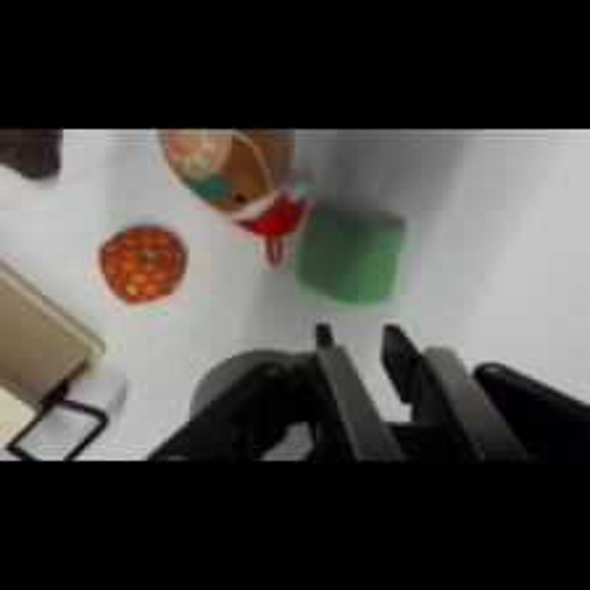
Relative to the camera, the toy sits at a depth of 0.226 m.
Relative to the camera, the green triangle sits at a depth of 0.283 m.
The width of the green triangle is 0.091 m.
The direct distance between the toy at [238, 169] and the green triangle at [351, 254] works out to 0.119 m.
